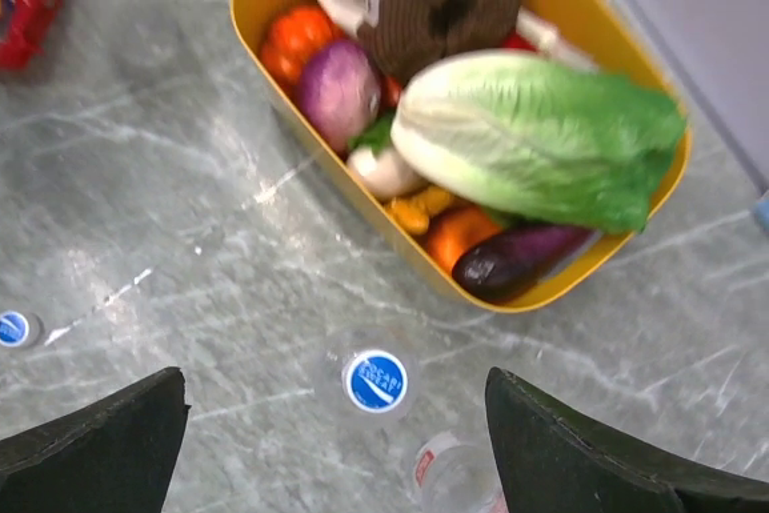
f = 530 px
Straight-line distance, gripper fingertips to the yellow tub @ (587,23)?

35.8 centimetres

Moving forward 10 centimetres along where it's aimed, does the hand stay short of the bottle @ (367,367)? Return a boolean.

False

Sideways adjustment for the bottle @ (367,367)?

Right 1.2 centimetres

